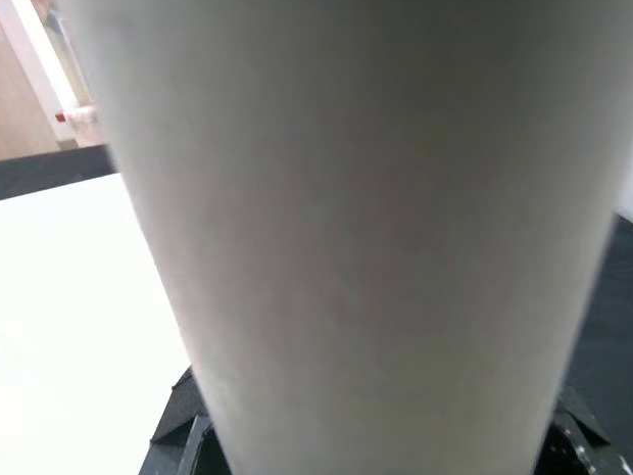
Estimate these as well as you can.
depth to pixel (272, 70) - 3.6 cm
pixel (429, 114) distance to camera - 3.6 cm
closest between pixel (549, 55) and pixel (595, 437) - pixel (549, 55)
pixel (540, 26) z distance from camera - 3.4 cm
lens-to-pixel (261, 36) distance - 3.5 cm
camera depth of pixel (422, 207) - 4.0 cm
